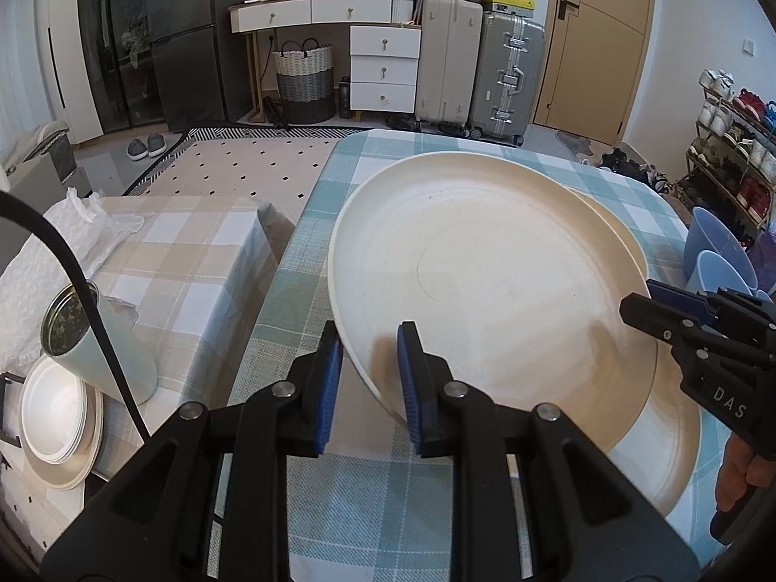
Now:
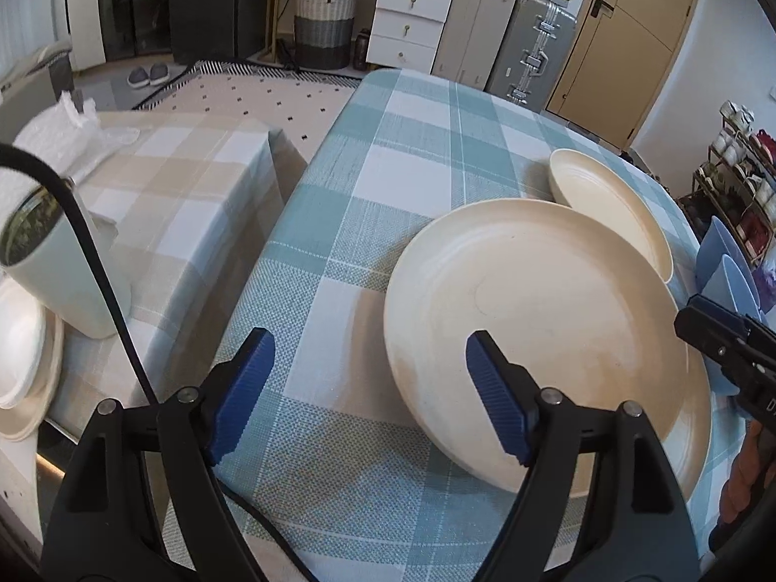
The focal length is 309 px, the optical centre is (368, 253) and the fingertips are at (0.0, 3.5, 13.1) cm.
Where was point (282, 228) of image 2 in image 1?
[267, 310]
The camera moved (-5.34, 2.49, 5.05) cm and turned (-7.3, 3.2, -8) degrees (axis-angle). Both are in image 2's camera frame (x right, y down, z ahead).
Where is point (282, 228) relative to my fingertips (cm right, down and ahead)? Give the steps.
In image 1: (267, 310)
Lens distortion: too large to triangulate
Depth by eye ≈ 23.0 cm
Right of the camera ≈ -6.6 cm
Down from the camera ≈ -1.9 cm
From the fingertips = (right, down, depth) − fingertips = (-6.6, -1.9, 23.0) − (0.0, 3.5, 13.1) = (-6.6, -5.4, 9.9) cm
Would the fingertips close on that exact spot? no
